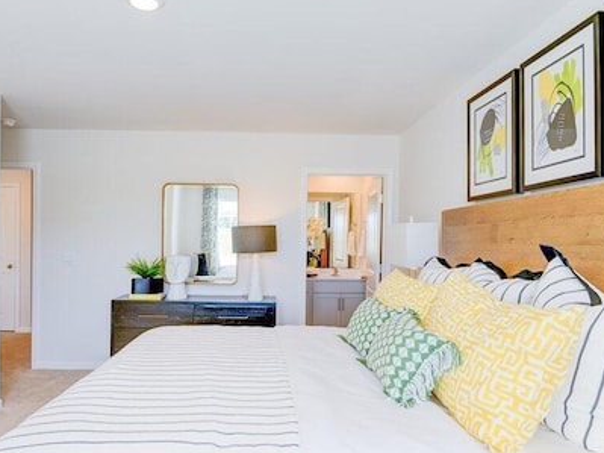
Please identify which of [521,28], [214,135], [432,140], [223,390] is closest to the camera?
[223,390]

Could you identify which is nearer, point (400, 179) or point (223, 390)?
point (223, 390)

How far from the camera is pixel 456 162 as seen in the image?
319 cm

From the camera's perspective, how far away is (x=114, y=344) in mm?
3662

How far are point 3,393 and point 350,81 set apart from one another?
366 cm

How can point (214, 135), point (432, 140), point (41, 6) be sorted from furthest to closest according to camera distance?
point (214, 135), point (432, 140), point (41, 6)

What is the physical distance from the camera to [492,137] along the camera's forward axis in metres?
2.64

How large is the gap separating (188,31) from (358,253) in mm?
4168

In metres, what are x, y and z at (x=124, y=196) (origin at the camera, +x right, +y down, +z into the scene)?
(-1.75, -0.30, 4.26)

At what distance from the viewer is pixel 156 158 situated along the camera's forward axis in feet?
14.1

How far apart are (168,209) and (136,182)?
1.36 ft

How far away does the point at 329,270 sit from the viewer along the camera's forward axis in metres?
5.88

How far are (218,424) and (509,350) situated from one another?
85 centimetres

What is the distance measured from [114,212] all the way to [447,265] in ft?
10.3

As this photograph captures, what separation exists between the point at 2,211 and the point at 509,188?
19.2ft

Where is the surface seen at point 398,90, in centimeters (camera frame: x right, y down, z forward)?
(65, -94, 317)

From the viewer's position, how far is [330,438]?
121cm

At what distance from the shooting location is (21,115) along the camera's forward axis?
3653 millimetres

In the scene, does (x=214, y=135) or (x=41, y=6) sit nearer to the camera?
(x=41, y=6)

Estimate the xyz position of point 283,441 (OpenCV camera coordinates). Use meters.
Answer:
(-0.05, 0.57, 1.18)

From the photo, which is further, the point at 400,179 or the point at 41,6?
the point at 400,179

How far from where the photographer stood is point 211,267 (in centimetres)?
431

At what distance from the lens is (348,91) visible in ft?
10.4
